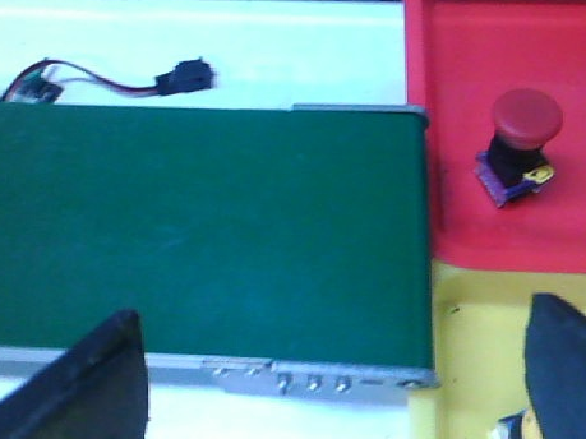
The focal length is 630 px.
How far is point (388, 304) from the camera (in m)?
0.310
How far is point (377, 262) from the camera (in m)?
0.322
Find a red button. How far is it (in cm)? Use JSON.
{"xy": [526, 114], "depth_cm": 35.1}
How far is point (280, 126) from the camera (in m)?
0.364
